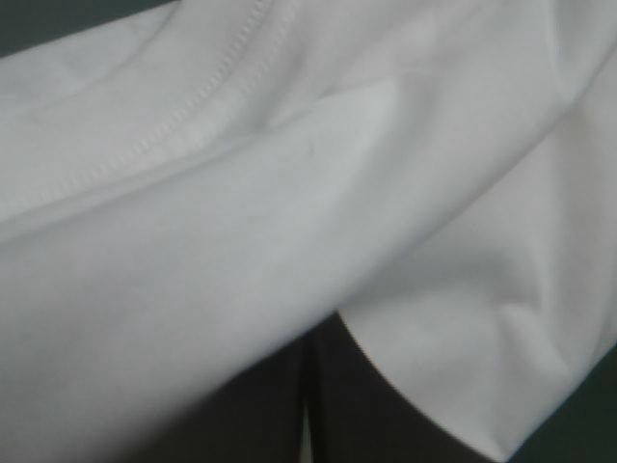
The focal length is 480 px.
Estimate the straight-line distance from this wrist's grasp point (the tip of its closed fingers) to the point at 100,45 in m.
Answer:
0.086

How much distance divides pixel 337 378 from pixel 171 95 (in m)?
0.078

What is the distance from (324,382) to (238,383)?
0.014m

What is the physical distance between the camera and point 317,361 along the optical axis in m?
0.088

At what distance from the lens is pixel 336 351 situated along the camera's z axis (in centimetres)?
9.0

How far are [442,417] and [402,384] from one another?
18 millimetres

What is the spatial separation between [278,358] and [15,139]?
73 mm

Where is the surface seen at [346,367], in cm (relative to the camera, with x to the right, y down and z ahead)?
(0.7, 2.8, 8.4)

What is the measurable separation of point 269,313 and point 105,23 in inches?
3.06

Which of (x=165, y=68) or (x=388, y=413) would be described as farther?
(x=165, y=68)

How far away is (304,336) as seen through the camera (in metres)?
0.097

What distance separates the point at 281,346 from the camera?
91 millimetres

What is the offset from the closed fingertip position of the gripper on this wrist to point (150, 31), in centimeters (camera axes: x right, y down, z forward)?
(-4.0, -7.6, 0.0)

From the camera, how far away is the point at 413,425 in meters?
0.067

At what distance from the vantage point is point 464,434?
0.149m

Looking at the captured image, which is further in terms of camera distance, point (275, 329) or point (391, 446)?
point (275, 329)

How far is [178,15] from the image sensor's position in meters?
0.122

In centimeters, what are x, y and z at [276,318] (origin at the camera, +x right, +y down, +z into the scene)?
(-0.6, 2.4, 10.3)

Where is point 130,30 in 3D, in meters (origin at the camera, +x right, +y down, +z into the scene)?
(-0.043, -0.044, 0.118)

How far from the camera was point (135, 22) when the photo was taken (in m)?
0.119

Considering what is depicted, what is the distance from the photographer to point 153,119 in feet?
0.377

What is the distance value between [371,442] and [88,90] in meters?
0.097
